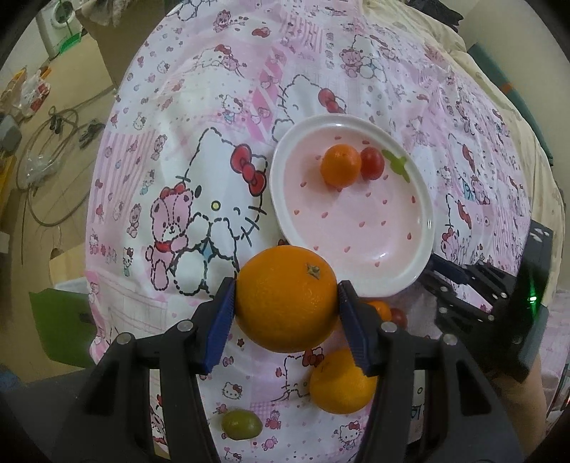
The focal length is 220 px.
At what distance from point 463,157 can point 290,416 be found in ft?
1.580

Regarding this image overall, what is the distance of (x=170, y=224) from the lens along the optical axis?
152 millimetres

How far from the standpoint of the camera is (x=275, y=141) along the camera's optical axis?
0.206 m

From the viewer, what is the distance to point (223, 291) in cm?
10.3

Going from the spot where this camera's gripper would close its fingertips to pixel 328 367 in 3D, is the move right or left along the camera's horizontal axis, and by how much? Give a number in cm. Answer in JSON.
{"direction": "right", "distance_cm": 3.4}

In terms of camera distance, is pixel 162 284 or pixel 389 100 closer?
pixel 162 284

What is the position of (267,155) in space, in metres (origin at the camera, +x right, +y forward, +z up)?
(-0.018, 0.197, 0.068)

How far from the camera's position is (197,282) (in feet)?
0.489

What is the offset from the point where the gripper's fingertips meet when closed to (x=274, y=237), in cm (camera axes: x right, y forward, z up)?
(-0.9, 5.4, 2.7)

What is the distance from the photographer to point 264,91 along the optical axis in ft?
0.687

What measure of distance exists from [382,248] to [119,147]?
1.006 feet

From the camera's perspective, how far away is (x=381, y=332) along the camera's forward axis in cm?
7.1

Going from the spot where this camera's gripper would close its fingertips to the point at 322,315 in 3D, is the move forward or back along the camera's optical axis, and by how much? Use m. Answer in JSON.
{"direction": "back", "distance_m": 0.029}

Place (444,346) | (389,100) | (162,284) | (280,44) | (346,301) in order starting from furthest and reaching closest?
(389,100), (280,44), (162,284), (346,301), (444,346)

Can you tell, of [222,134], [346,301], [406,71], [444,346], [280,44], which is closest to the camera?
[444,346]

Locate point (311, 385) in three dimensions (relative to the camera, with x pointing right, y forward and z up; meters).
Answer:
(0.021, 0.148, -0.131)

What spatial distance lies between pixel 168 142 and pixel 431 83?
52.6 cm

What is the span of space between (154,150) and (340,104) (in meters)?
0.230

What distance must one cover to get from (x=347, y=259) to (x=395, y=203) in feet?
0.327

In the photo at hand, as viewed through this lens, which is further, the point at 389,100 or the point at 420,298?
the point at 389,100

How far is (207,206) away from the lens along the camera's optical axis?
0.521 feet

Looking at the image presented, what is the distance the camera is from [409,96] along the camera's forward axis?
12.33 inches

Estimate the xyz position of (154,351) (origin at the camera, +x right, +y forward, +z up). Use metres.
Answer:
(-0.048, 0.060, -0.045)

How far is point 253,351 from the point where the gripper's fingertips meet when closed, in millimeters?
72

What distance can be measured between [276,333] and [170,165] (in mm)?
156

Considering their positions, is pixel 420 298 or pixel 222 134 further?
pixel 420 298

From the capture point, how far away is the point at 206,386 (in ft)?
0.427
